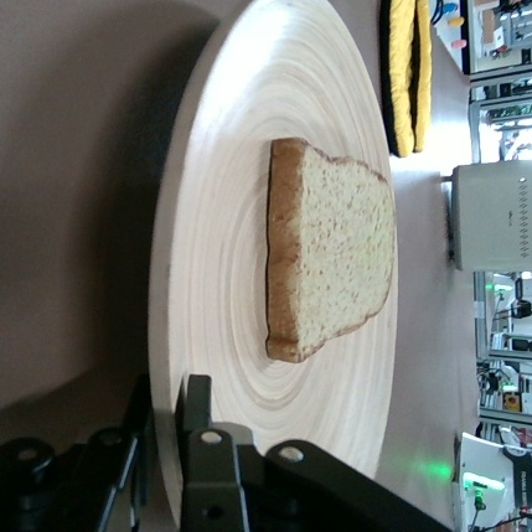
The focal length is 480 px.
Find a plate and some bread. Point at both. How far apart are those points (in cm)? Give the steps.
Plate: at (279, 72), depth ≈ 24.3 cm
Bread: at (331, 234), depth ≈ 27.9 cm
Gap in the image plane ≈ 9.0 cm
Depth gap = 27.9 - 24.3 = 3.6 cm
Straight-line distance = sqrt(gap in the image plane^2 + depth gap^2) = sqrt(9.0^2 + 3.6^2) = 9.7 cm
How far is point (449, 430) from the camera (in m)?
1.015
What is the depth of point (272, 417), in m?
0.254
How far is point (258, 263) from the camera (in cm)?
24.9
